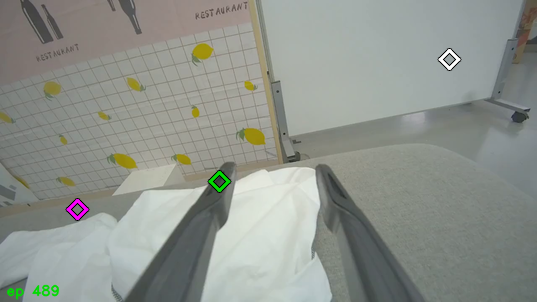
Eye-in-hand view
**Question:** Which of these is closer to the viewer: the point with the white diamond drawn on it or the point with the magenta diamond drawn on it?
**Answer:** The point with the magenta diamond drawn on it.

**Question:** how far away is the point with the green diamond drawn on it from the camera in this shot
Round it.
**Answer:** 0.09 m.

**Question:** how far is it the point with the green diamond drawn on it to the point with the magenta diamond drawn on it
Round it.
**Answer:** 0.46 m.

